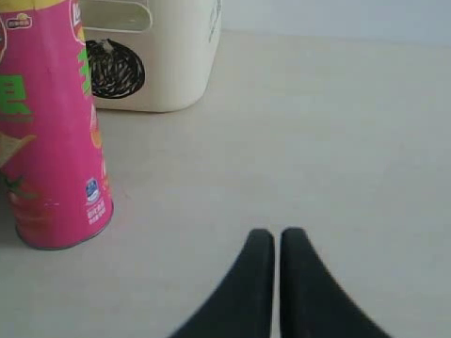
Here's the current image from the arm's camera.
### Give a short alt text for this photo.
Robot gripper over a pale tabletop with a few items

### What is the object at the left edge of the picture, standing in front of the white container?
A pink snack canister

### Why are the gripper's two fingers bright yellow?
They aren't yellow; the gripper's fingers are black.

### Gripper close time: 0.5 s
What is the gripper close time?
The gripper close time is 0.5 s.

### The pink tube at (40, 119) on the left side of the tool?
yes

